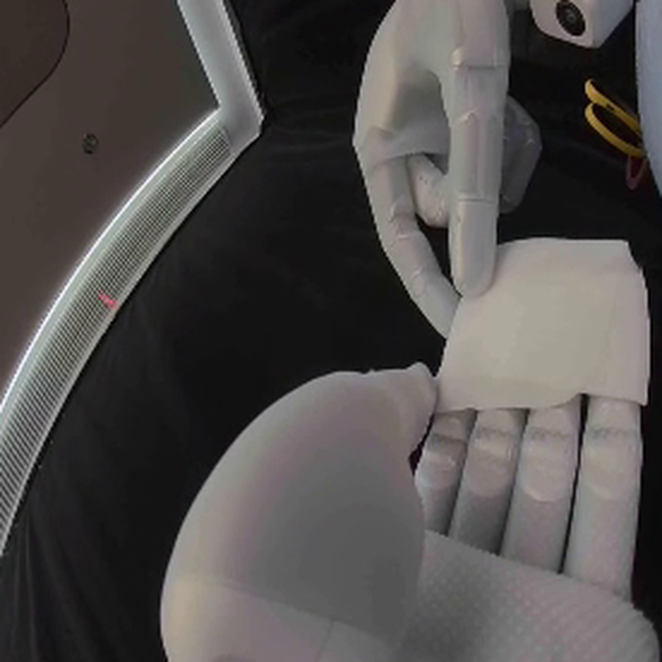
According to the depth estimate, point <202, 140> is 133.6 cm from the camera.
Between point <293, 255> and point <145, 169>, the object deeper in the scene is point <145, 169>.
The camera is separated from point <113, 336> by 111.0 cm.
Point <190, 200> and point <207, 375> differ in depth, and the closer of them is point <207, 375>.
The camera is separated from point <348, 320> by 73.7 cm.
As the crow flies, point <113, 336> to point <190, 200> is 56.4 cm.
